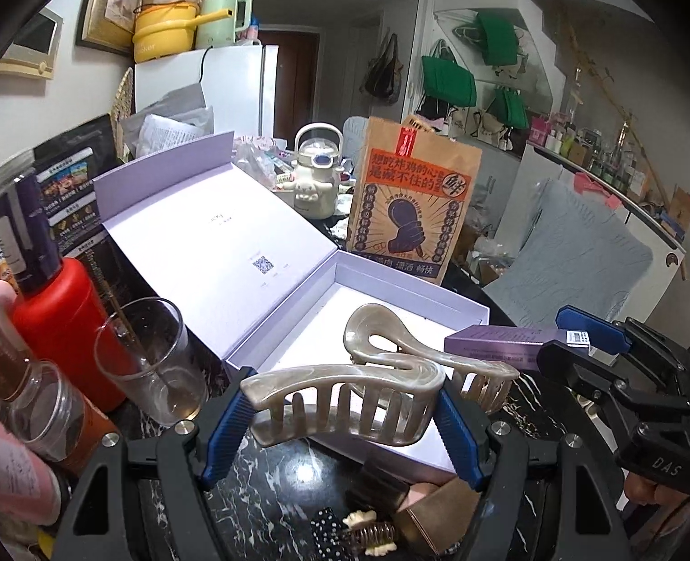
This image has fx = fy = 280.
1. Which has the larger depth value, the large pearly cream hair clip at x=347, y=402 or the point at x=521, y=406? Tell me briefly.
The point at x=521, y=406 lies farther out.
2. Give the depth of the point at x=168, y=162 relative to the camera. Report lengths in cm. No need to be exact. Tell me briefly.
About 28 cm.
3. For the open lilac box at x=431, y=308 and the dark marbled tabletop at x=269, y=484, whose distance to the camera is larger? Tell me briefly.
My answer is the open lilac box.
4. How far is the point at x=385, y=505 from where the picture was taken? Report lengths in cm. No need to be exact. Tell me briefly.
Approximately 16 cm.
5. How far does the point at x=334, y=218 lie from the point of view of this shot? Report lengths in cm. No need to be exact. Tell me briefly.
Estimated at 58 cm.
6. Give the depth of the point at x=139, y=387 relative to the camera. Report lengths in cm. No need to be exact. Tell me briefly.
I'd estimate 15 cm.
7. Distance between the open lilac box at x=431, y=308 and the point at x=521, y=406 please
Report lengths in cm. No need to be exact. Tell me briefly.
Close to 18 cm.
